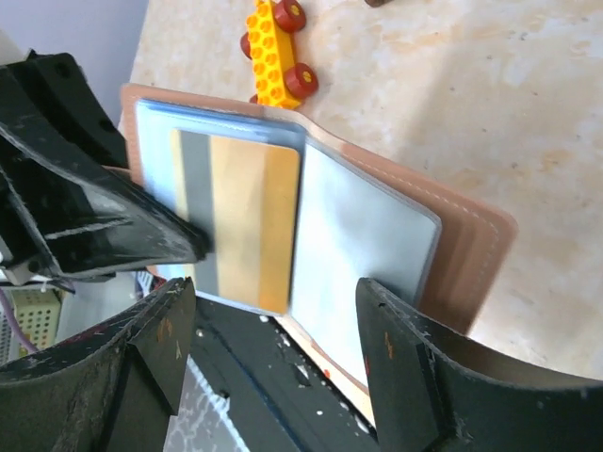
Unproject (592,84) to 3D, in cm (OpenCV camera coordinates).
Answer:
(14.7, -7.2, 21.2)

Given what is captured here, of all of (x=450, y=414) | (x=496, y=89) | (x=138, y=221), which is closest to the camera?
(x=450, y=414)

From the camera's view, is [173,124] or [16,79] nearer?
[173,124]

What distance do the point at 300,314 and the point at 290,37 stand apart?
10.76 inches

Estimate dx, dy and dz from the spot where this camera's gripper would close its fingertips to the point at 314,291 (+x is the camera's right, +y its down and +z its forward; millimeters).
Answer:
(16, 6, 21)

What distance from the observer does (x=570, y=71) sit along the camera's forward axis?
0.218 m

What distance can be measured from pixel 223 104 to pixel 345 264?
0.074 m

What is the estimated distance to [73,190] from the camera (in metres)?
0.187

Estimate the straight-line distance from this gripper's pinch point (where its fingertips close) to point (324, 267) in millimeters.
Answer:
23

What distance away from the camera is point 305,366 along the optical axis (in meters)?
0.338

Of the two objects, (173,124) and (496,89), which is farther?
(496,89)

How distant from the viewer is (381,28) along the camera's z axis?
30.1 cm

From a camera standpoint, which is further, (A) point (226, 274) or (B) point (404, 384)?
(A) point (226, 274)

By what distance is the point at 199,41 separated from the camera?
479 millimetres

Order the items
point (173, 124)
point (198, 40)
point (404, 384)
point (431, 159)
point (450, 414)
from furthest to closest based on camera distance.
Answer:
1. point (198, 40)
2. point (431, 159)
3. point (173, 124)
4. point (404, 384)
5. point (450, 414)

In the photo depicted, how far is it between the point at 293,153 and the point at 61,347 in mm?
95

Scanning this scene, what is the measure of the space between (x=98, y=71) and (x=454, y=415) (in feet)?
2.349

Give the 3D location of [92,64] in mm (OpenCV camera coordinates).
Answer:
(-327, -253, 620)

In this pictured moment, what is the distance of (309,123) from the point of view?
14.4cm

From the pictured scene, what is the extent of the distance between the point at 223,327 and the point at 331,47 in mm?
281

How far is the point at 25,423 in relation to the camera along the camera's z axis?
5.0cm

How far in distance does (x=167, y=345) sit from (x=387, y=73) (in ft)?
0.832

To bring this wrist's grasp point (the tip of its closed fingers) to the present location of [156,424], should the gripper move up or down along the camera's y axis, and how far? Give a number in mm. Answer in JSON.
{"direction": "down", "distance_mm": 30}

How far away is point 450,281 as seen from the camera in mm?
127

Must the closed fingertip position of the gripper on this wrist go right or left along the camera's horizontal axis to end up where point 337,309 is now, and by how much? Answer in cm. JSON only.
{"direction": "right", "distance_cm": 2.5}

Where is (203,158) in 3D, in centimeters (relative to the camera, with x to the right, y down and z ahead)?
(-3.8, -2.6, 15.8)

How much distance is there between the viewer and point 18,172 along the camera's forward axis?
0.178 m
